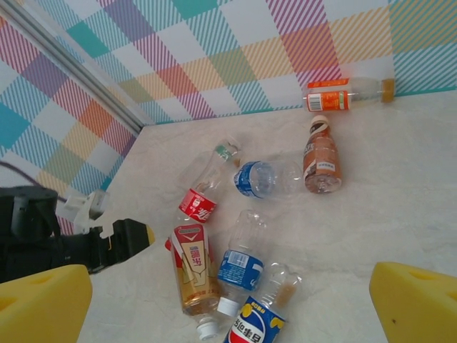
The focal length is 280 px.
If grasping right here misses the Pepsi bottle at column 260, row 321, should the retry be further to the left or right in the camera view?
Answer: right
After giving the photo a quarter turn to the left, is the gripper above or below the brown bottle at column 321, row 156?
Answer: below
